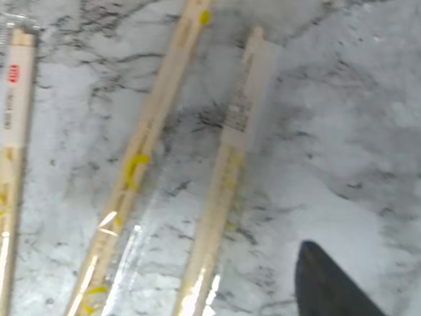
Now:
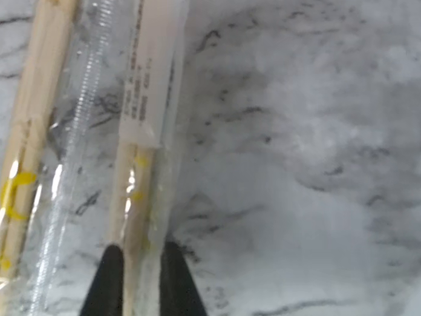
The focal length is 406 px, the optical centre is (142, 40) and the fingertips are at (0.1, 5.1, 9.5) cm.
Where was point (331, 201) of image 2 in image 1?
[353, 208]
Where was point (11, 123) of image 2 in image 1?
[137, 122]
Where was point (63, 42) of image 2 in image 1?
[182, 73]
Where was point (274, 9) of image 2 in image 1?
[318, 68]
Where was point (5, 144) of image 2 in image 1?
[130, 137]
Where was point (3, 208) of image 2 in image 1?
[123, 180]
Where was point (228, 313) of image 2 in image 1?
[274, 291]
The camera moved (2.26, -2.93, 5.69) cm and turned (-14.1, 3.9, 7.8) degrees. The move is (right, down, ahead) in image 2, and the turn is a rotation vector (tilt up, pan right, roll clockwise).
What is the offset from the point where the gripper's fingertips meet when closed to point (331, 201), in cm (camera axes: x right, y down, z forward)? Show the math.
In image 1: (353, 208)
Lens distortion: small
With the camera's turn undone = (353, 208) rotated by (14.1, -3.9, -7.8) degrees = (321, 72)
Disparity in y = 72 - 201 = -129 px
Pixels from centre = 72 - 40 = 32 px
Depth = (focal length · move down - pixels from centre · move ahead) / disparity = (406 · (-2.93) - 32 · 5.69) / (-129) = (-1189.58 - 182.08) / (-129) = -1371.66 / (-129) = 10.6 cm
Right of the camera ≈ 4.9 cm
Down from the camera ≈ 3.9 cm
From the fingertips = (right, down, depth) - fingertips = (4.9, 3.9, 10.6) - (0.1, 5.1, 9.5) = (4.8, -1.2, 1.1) cm
Between the fingers? no
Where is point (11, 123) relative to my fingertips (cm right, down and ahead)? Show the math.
In image 1: (137, 122)
Lens distortion: small
With the camera's turn undone = (137, 122) rotated by (14.1, -3.9, -7.8) degrees = (114, 23)
Disparity in x = 114 - 11 = 103 px
Pixels from centre = 114 - 142 = -28 px
Depth = (focal length · move right - pixels from centre · move ahead) / disparity = (406 · 2.26 - (-28) · 5.69) / 103 = (917.56 - (-159.32)) / 103 = 1076.88 / 103 = 10.5 cm
Right of the camera = (x - centre x) · depth / focal length = (11 - 142) · 10.5 / 406 = -3.4 cm
Down from the camera = (y - centre y) · depth / focal length = (123 - 40) · 10.5 / 406 = 2.1 cm
From the fingertips = (right, down, depth) - fingertips = (-3.4, 2.1, 10.5) - (0.1, 5.1, 9.5) = (-3.5, -3.0, 1.0) cm
Between the fingers? no
